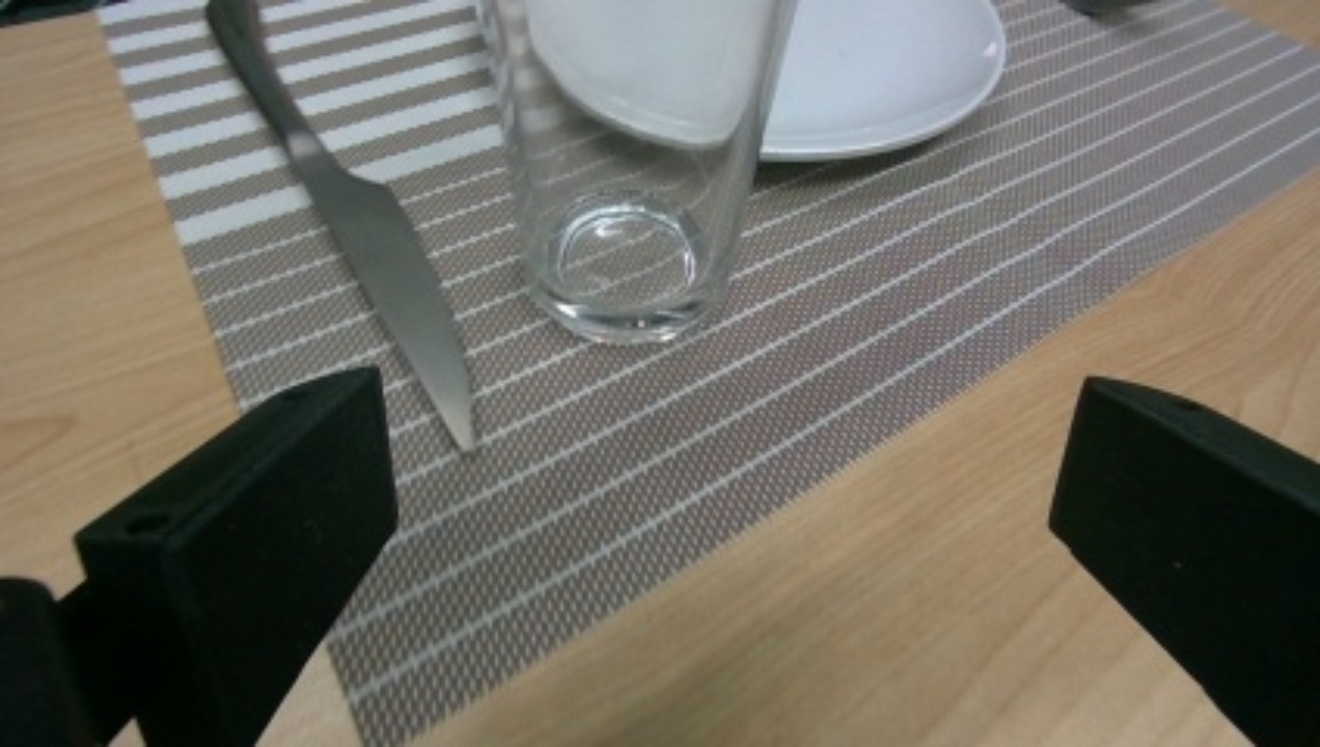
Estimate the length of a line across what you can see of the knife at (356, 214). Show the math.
Physical span ≈ 2.0 cm
Opposite edges: (332, 229), (391, 194)
Span in the image = √((391 − 332)² + (229 − 194)²) = 69 px
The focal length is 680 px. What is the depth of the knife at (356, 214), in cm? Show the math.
Distance from the camera = focal length × physical span / span in the image = 680 × 2.0 / 69 = 19.7 cm
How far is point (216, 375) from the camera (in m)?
0.167
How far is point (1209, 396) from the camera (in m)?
0.182
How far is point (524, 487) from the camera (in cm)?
15.5
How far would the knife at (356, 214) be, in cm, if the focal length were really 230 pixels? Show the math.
Distance from the camera = focal length × physical span / span in the image = 230 × 2.0 / 69 = 6.7 cm
